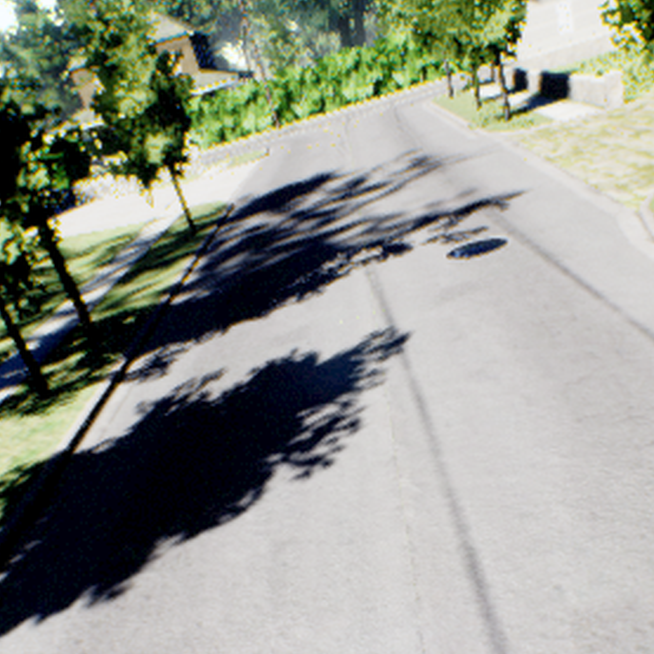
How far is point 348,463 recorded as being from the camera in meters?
7.71

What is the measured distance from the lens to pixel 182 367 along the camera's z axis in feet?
41.1

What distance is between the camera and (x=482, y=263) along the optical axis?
13005 mm

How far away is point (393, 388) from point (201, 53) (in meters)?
68.8

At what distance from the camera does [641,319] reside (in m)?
9.00

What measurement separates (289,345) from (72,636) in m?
6.33

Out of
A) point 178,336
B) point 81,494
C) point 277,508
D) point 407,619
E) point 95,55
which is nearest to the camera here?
point 407,619

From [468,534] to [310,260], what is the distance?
11461mm

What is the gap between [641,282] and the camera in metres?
10.2

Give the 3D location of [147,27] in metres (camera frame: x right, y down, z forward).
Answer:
(-4.46, -7.32, 21.63)

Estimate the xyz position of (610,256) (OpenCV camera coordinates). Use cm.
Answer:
(427, -99, 1151)

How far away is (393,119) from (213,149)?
19507mm

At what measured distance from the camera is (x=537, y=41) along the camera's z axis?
2588 inches

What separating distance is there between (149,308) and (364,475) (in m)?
10.3

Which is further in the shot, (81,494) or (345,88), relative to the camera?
(345,88)

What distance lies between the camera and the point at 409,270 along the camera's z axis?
45.6 ft

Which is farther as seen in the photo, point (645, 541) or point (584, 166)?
point (584, 166)

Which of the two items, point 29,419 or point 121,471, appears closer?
point 121,471

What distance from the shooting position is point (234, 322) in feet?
46.4

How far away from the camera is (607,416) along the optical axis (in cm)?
708

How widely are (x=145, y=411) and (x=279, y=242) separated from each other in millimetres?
9502

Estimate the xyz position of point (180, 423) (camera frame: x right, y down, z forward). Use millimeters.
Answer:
(-1936, 1350, 10202)

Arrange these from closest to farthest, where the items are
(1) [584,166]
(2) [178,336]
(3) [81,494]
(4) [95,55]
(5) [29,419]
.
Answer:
(3) [81,494], (5) [29,419], (2) [178,336], (1) [584,166], (4) [95,55]
